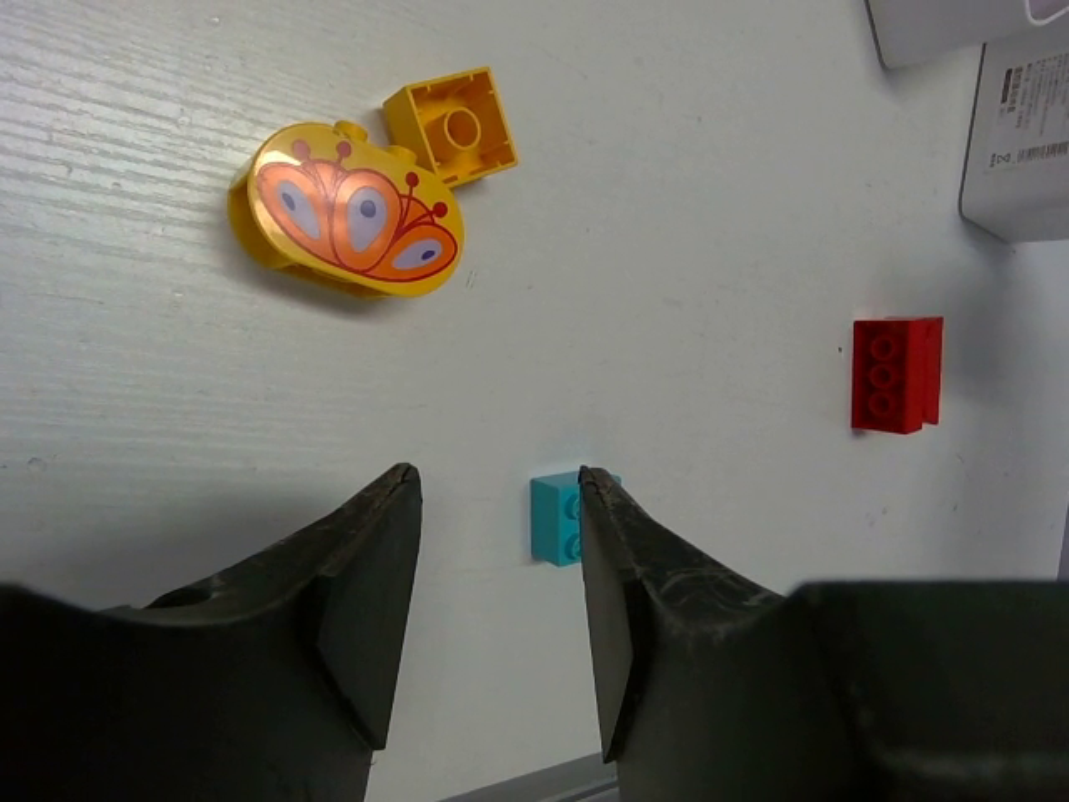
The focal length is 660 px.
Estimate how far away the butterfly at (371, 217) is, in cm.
17.9
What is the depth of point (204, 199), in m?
0.188
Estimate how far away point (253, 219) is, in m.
0.182
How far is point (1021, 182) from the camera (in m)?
0.400
